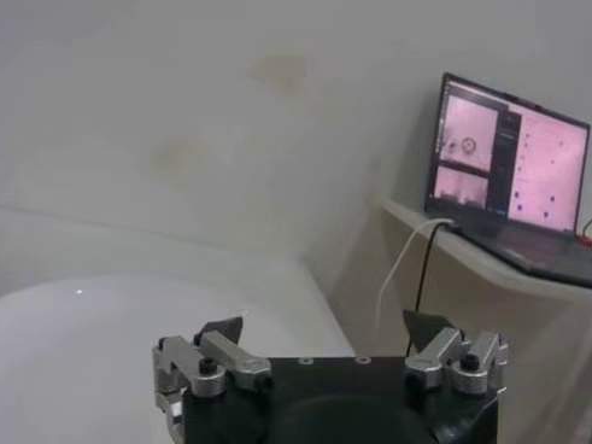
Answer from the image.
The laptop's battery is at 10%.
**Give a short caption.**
Robot gripper near an open laptop

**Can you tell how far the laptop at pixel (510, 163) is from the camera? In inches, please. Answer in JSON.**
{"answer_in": 29.2}

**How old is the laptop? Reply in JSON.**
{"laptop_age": null, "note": "can't tell from the photo"}

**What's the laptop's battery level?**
The laptop's battery is at 10%.

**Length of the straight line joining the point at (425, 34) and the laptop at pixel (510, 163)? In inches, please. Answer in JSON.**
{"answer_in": 11.4}

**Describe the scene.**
A black gripper with silver metal linkages is at the bottom of the view, in front of a smooth, rounded white surface and a pale wall with faint stains. On the right, an open laptop with a pinkish screen sits on a light-coloured ledge. A white cable and a black cable hang down from the ledge.

